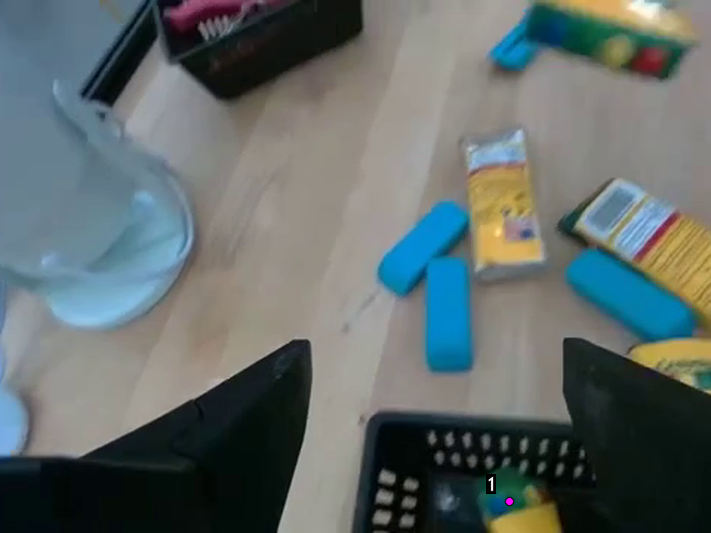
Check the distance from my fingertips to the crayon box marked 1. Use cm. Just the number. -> 11.3
